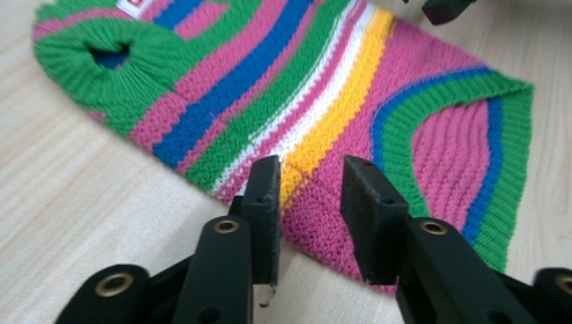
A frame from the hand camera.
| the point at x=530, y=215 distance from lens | 6.1 in |
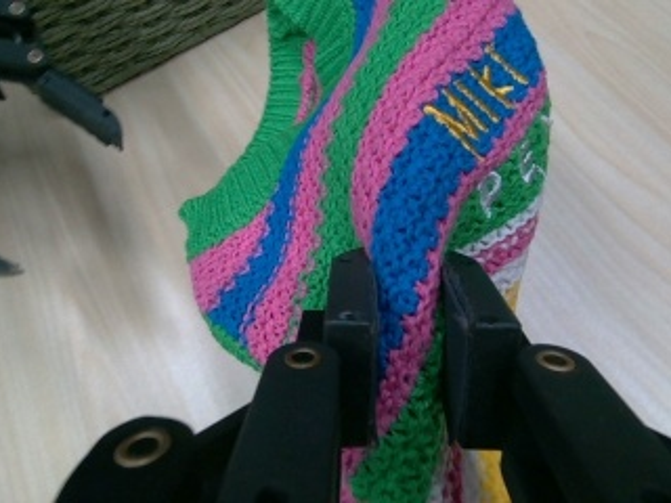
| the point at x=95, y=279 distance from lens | 10.7 in |
